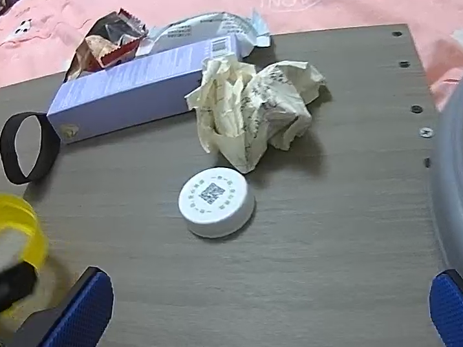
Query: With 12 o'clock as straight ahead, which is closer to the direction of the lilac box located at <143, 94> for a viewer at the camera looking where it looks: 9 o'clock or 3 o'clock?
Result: 9 o'clock
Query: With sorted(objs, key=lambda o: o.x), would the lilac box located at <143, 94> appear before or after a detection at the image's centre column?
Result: before
